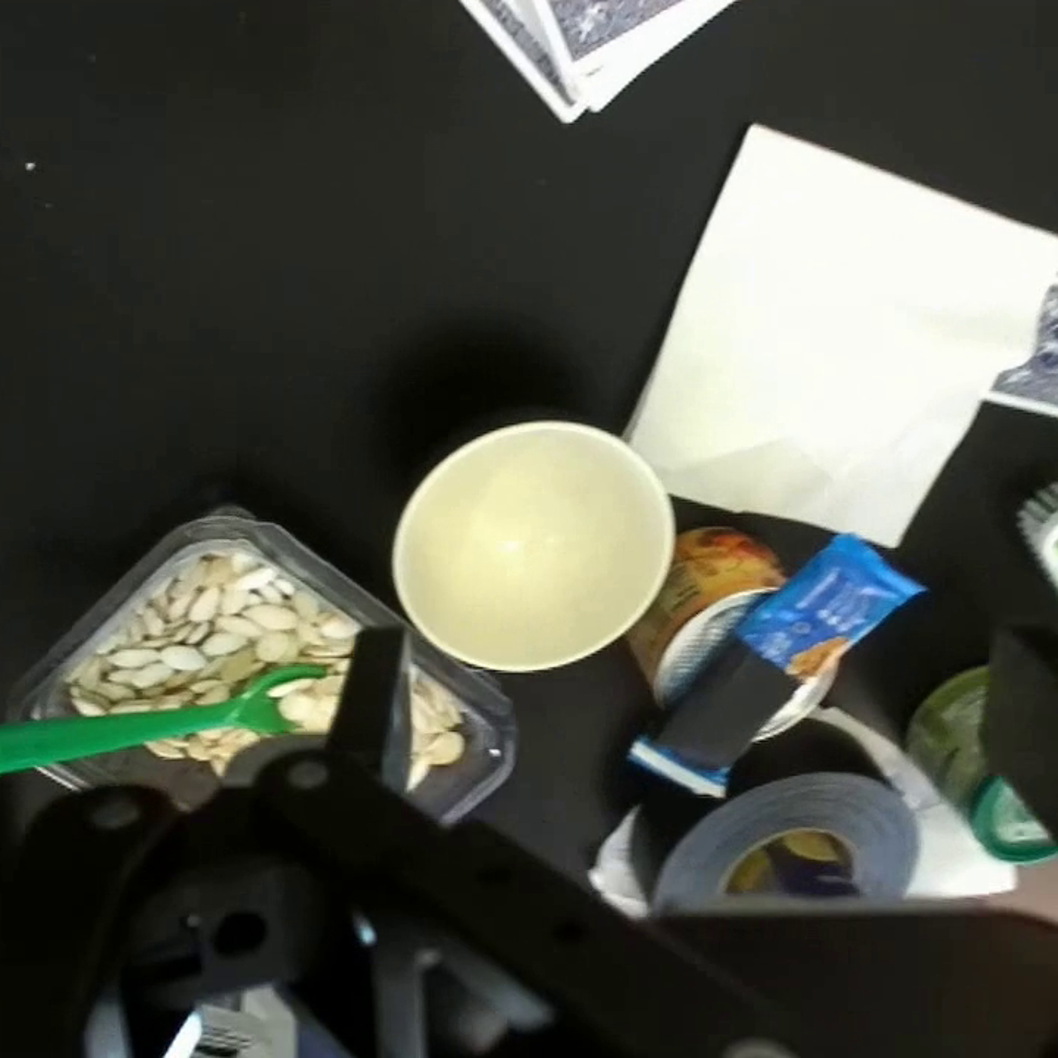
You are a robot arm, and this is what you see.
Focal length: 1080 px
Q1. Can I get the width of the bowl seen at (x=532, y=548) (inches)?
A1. 4.5 inches

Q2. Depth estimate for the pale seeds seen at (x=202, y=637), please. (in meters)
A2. 0.446 meters

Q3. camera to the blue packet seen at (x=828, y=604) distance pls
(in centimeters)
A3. 46.7 centimeters

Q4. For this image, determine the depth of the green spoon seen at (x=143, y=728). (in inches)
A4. 16.8 inches

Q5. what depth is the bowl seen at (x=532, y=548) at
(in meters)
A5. 0.459 meters

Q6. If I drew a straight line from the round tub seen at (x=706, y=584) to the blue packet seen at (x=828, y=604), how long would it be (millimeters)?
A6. 53 millimeters

